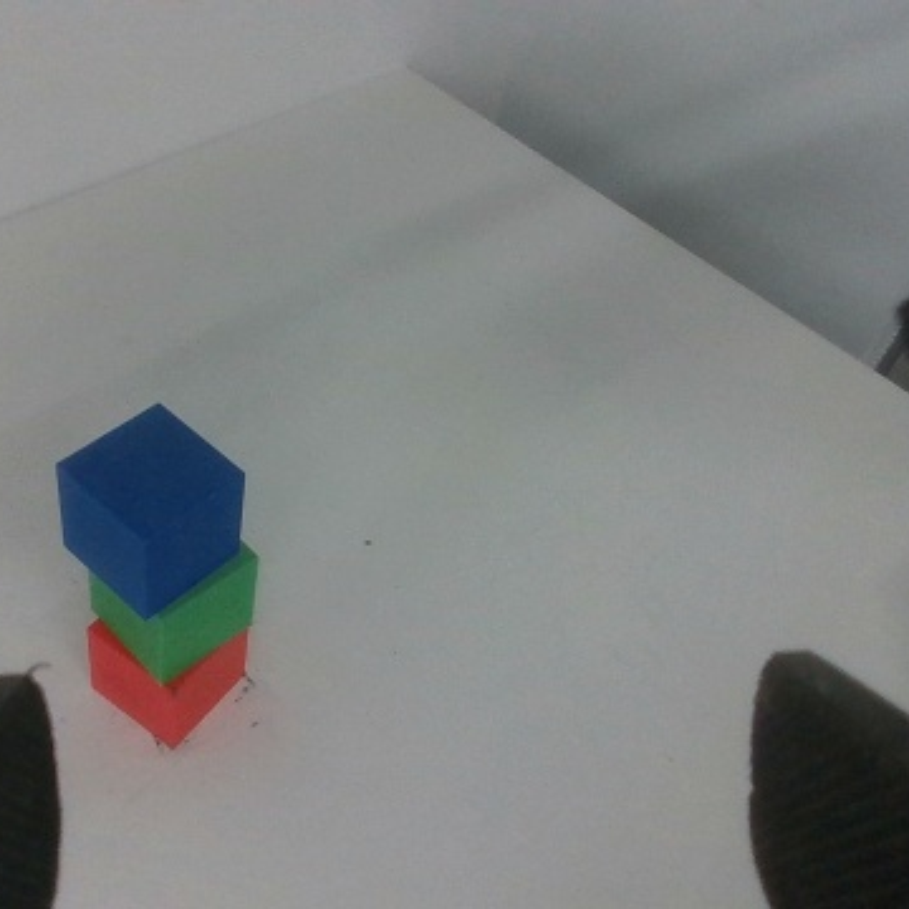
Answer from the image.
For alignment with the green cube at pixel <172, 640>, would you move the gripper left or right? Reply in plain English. Horizontally, the green cube at pixel <172, 640> is offset from the gripper to the left.
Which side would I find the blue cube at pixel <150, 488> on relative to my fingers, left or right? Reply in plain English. From the hand's current position, the blue cube at pixel <150, 488> is to the left.
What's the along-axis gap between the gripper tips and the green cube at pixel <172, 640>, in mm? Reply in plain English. Counting only the direction the gripper points, the green cube at pixel <172, 640> is ahead of the jaw tips by 294 mm.
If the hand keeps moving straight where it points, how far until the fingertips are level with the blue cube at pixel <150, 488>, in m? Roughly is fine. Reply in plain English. To be level with the blue cube at pixel <150, 488>, the gripper must still advance 0.28 m.
